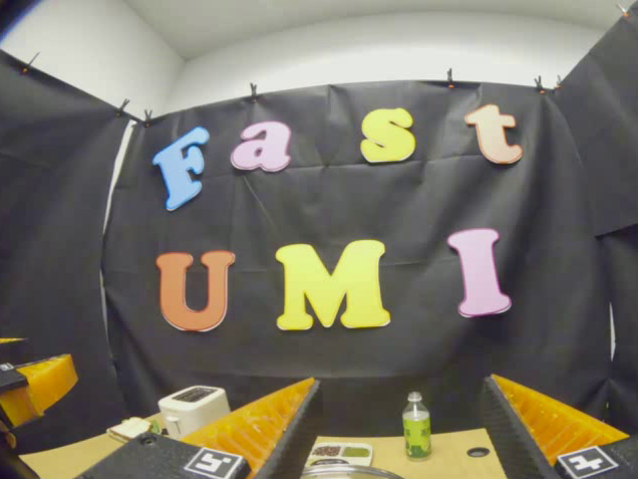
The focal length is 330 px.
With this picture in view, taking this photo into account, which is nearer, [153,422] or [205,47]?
[153,422]

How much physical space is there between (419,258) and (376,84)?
858mm

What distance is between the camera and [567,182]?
866 millimetres

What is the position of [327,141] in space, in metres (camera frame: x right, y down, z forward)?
(0.018, -0.414, 1.158)

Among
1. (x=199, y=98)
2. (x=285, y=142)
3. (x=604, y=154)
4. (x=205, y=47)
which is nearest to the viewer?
(x=604, y=154)

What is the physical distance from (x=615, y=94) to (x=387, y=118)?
85.0 cm

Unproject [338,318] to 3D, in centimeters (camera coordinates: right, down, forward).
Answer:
(5.4, 27.5, 96.5)

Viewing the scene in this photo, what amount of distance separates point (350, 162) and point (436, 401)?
3.103ft

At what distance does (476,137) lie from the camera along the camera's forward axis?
1.021 meters

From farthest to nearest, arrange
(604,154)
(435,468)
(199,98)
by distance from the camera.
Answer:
(199,98) > (604,154) > (435,468)

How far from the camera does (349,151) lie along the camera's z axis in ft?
3.716

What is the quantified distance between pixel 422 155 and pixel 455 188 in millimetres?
188

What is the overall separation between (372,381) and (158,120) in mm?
1369

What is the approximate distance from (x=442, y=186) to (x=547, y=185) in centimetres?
38.5

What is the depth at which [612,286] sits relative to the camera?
68.7 centimetres

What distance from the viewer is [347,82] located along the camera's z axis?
50.49 inches

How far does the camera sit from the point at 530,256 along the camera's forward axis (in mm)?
861

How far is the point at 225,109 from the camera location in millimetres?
1190

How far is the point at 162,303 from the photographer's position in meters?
1.005

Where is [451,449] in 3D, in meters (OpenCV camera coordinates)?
(0.286, 0.580, 0.577)

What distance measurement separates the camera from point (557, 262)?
815 millimetres

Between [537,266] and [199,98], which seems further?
[199,98]

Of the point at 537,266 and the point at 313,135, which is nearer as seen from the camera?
the point at 537,266
